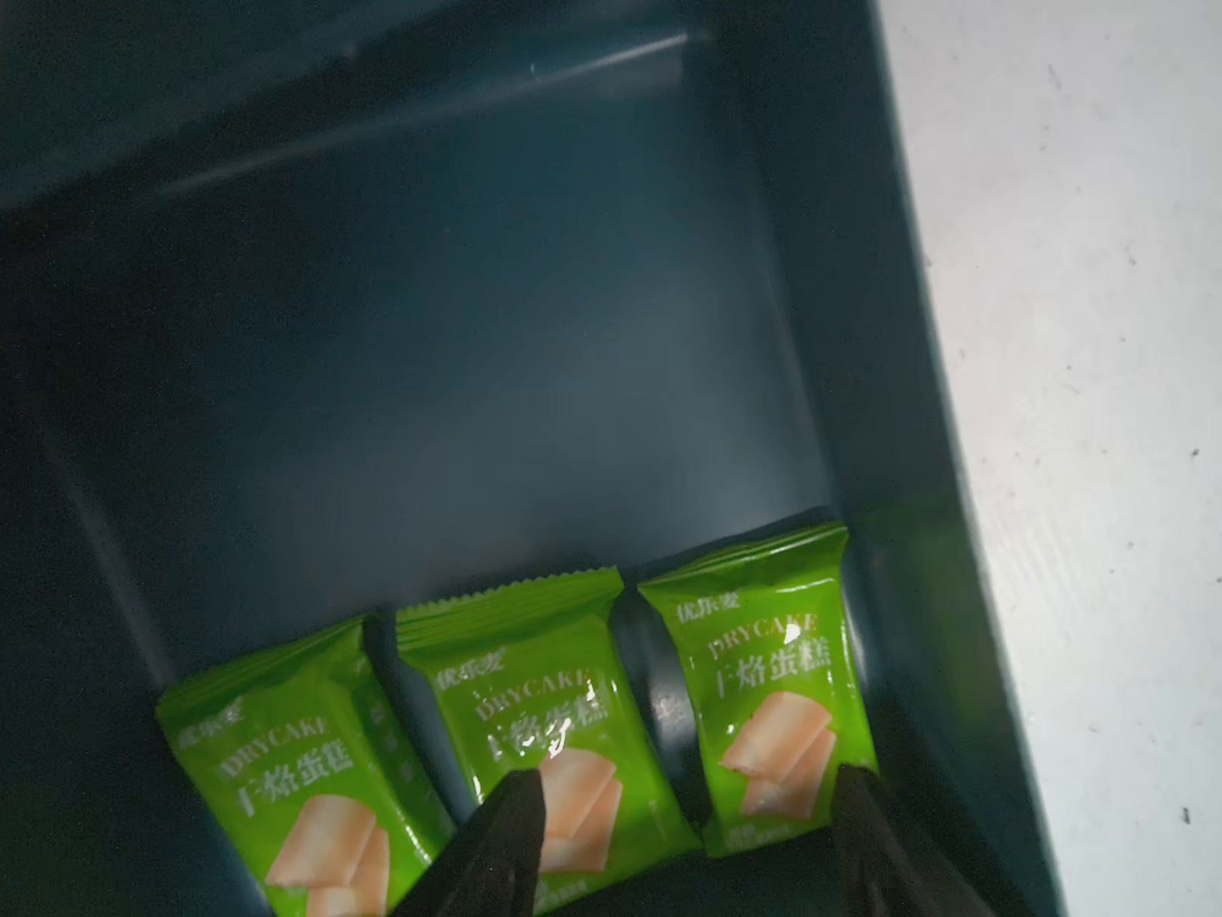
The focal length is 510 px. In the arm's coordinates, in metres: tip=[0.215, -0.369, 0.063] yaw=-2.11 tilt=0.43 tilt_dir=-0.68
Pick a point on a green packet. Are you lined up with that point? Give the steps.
Green packet: at (750, 606)
Where the gripper would land: (630, 676)
Error right in the image: about 0.029 m
Error up in the image: about 0.017 m
Image right, in the arm's axes = (cos(yaw), sin(yaw)) = (cos(-2.11), sin(-2.11)) = (-0.513, -0.858)
Image up, in the arm's axes = (-sin(yaw), cos(yaw)) = (0.858, -0.513)
Move = error right * image right + error up * image up = 0.029 * (-0.513, -0.858) + 0.017 * (0.858, -0.513) = (0.000, -0.034) m
Target = tip + move = (0.215, -0.369) + (0.000, -0.034) = (0.215, -0.403) m
Distance to move = sqrt(0.000^2 + (-0.034)^2) = 0.034 m
Lined up (within 0.02 m)? 0.034 >= 0.02, so no
